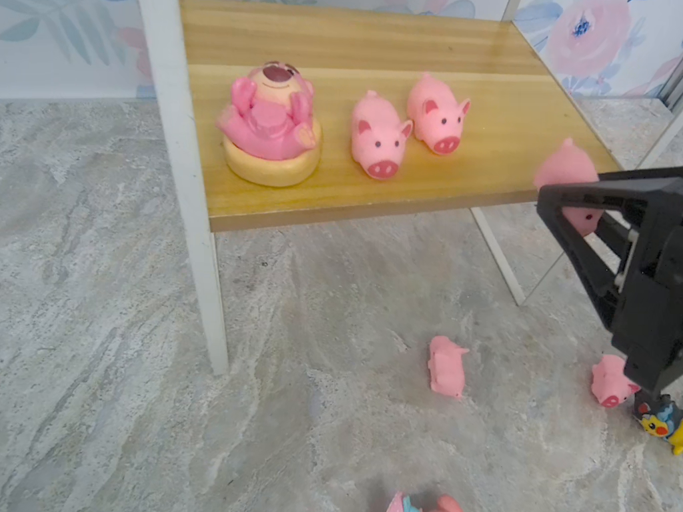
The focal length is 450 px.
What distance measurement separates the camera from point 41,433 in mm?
319

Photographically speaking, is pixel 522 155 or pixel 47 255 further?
pixel 47 255

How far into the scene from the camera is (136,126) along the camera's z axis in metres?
0.497

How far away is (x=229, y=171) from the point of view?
248mm

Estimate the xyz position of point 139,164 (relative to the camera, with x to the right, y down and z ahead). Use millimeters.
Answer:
(-188, -80, 467)

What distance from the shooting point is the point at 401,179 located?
26.7 cm

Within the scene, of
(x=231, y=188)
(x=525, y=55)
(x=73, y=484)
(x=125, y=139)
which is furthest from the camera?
(x=125, y=139)

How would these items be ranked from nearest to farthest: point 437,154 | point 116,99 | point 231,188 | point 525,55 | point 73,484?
1. point 231,188
2. point 437,154
3. point 73,484
4. point 525,55
5. point 116,99

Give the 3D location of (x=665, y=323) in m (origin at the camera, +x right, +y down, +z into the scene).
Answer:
(0.119, 0.023, 0.147)

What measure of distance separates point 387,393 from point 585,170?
215 mm

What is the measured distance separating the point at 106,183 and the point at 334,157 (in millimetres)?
274

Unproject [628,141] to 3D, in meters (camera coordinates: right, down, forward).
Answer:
(0.430, -0.160, 0.624)

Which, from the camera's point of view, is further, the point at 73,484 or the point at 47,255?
the point at 47,255

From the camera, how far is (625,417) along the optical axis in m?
0.365

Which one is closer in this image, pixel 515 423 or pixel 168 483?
pixel 168 483

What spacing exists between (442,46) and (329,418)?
0.289 meters

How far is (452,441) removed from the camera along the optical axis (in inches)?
13.31

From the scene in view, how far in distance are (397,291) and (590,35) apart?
1.693ft

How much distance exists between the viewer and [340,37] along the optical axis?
0.345 meters

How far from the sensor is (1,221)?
16.19 inches

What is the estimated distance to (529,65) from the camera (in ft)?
1.210

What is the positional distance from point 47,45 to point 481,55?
1.381 ft

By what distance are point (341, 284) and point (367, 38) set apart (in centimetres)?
19.1
